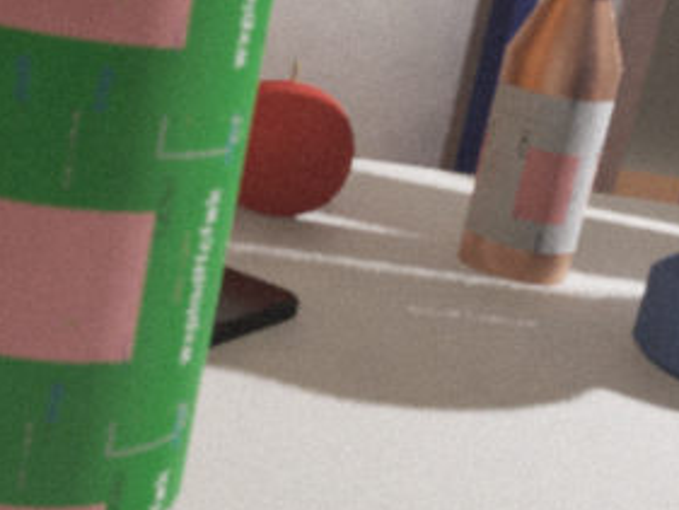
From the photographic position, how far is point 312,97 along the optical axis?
0.631 metres

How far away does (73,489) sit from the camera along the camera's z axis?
0.810 ft

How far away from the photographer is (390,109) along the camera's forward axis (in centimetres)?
281.1

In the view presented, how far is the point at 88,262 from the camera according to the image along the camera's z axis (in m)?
0.233

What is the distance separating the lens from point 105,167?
228 millimetres

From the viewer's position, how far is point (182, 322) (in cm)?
25.2

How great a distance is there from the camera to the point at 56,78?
0.221 metres

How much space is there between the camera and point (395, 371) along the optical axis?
49.0cm
